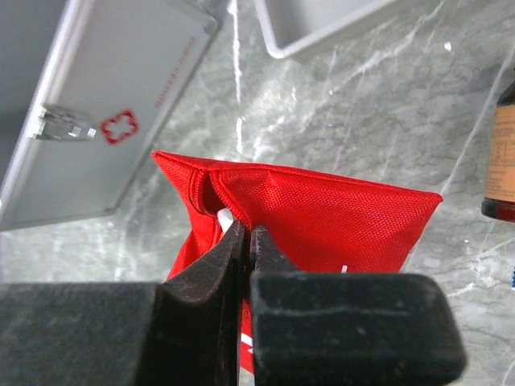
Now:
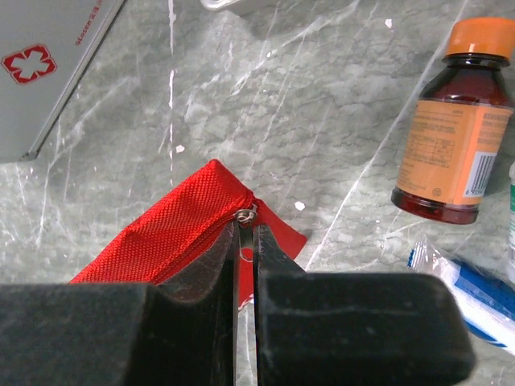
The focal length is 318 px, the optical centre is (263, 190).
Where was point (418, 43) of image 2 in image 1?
[483, 59]
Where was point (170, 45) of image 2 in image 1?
[237, 97]
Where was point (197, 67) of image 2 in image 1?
[263, 113]
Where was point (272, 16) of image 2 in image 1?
[331, 58]
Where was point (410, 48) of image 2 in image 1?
[475, 65]
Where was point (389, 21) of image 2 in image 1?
[448, 44]
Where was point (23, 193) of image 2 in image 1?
[102, 247]
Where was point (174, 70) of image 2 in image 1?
[241, 118]
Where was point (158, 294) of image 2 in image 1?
on the gripper
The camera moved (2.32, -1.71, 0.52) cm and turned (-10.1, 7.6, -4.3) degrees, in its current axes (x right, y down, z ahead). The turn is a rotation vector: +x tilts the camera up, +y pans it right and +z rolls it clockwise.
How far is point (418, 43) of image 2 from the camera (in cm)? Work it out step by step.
In image 1: (483, 59)
Lens distortion: small
Corrected for the turn = (483, 59) rotated by (10.1, -7.6, 4.3) degrees = (452, 18)
Disparity in x = 452 - 418 = 34 px
Pixels from centre = 452 - 263 = 189 px
Depth = (focal length · move right - pixels from centre · move ahead) / disparity = (318 · 2.32 - 189 · 0.52) / 34 = (737.76 - 98.28) / 34 = 639.48 / 34 = 18.8 cm
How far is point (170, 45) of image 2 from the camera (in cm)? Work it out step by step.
In image 1: (237, 97)
Lens distortion: small
Corrected for the turn = (237, 97) rotated by (10.1, -7.6, 4.3) degrees = (200, 26)
Disparity in x = 200 - 170 = 30 px
Pixels from centre = 200 - 263 = -63 px
Depth = (focal length · move right - pixels from centre · move ahead) / disparity = (318 · 2.32 - (-63) · 0.52) / 30 = (737.76 - (-32.76)) / 30 = 770.52 / 30 = 25.7 cm
